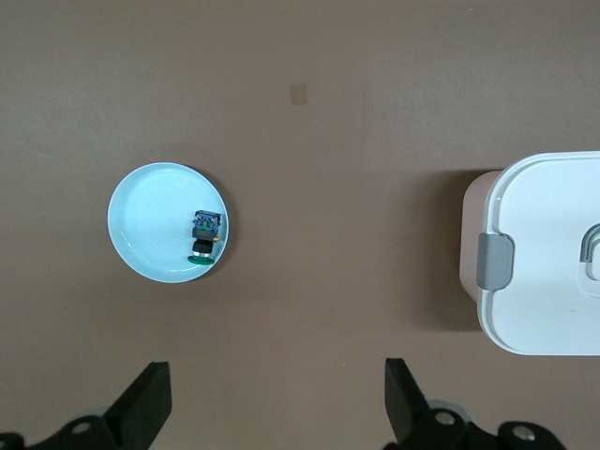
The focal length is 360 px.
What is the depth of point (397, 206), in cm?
55.1
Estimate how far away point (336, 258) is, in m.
0.57
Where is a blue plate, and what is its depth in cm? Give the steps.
Position in the image: (155, 202)
Opposite edges: (168, 162), (168, 282)
Span in pixels = 282 - 162 = 120 px
True span ≈ 18.6 cm
Depth = focal length · true span / span in pixels = 360 · 18.6 / 120 = 55.8 cm
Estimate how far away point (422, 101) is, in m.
0.52
